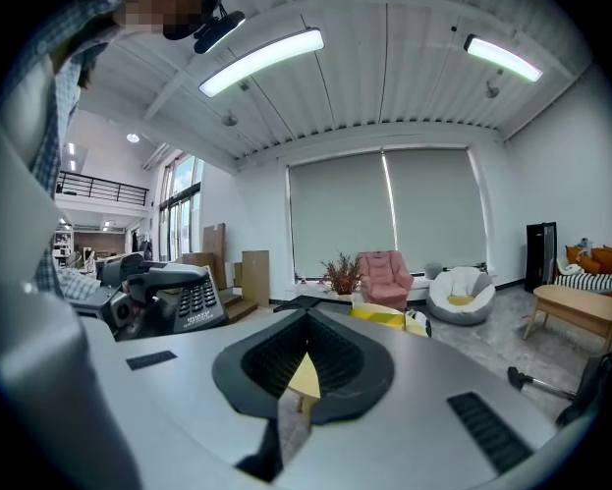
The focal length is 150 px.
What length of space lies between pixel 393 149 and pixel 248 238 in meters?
3.013

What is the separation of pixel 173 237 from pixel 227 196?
3.402m

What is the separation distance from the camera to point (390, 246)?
208.3 cm

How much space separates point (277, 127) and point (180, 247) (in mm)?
4706

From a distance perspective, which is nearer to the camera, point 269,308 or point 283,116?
point 283,116

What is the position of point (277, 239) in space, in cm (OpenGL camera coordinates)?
(-48.5, 9.9, -250.3)

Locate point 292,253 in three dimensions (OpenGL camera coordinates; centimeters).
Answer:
(-24.0, -15.5, -258.7)

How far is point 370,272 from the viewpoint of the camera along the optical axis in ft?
6.367

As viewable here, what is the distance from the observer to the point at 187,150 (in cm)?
181.3

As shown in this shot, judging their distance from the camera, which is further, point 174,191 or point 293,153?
point 174,191

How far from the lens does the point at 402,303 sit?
145.1 cm

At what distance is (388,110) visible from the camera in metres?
1.492

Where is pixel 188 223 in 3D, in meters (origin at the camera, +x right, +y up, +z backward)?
(-3.674, 0.645, -3.919)

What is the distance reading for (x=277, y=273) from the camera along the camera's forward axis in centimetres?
249.4

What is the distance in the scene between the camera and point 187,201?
399.3cm

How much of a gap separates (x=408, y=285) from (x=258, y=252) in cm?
231.9

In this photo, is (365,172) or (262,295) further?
(262,295)

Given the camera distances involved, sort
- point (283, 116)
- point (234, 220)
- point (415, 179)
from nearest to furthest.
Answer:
point (283, 116) < point (415, 179) < point (234, 220)

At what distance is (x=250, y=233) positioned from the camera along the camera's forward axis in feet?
8.804

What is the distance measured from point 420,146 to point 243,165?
329.3 cm

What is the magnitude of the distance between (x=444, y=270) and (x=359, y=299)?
143.8cm

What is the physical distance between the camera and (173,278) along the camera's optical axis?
154mm

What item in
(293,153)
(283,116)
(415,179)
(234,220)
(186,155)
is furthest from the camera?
(186,155)
